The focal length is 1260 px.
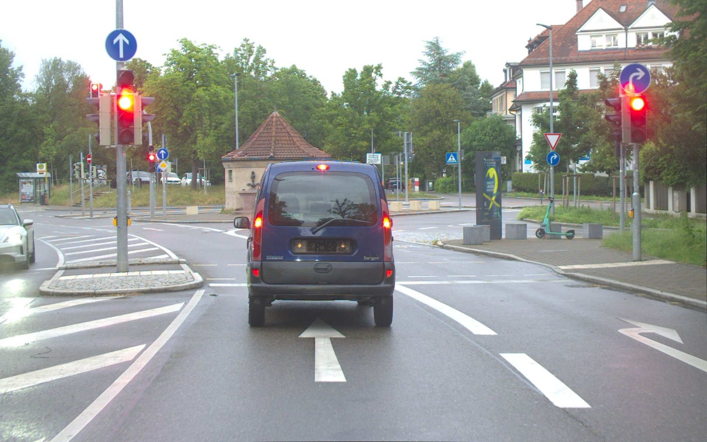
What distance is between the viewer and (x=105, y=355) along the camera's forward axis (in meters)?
12.0

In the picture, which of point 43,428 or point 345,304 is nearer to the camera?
point 43,428

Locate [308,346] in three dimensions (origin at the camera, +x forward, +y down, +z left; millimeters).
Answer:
(12939, 1326, 440)

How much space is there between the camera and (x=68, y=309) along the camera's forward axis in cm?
1683

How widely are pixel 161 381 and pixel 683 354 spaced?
4978mm

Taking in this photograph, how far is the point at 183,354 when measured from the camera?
11.8m

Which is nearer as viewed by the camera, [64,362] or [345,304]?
[64,362]

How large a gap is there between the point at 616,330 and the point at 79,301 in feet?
25.6

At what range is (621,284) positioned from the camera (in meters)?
19.6

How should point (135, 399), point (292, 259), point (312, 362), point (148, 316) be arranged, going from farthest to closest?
point (148, 316), point (292, 259), point (312, 362), point (135, 399)

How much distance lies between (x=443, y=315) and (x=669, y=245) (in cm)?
1257

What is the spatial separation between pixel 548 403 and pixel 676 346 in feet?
13.0

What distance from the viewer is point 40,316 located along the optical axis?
16.2 meters

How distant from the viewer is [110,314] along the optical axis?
15.9m

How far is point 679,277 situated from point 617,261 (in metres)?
4.71

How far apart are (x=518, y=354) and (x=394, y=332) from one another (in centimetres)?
197

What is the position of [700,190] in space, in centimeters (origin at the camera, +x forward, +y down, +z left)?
(5557, -111, -1540)

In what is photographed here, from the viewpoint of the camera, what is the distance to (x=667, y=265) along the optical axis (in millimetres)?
23429

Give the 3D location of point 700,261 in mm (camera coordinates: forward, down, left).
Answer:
(23577, 835, -6539)

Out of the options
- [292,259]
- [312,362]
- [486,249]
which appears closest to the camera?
[312,362]

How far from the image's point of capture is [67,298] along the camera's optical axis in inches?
726

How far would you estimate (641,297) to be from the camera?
59.0ft

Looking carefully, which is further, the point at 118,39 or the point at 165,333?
the point at 118,39
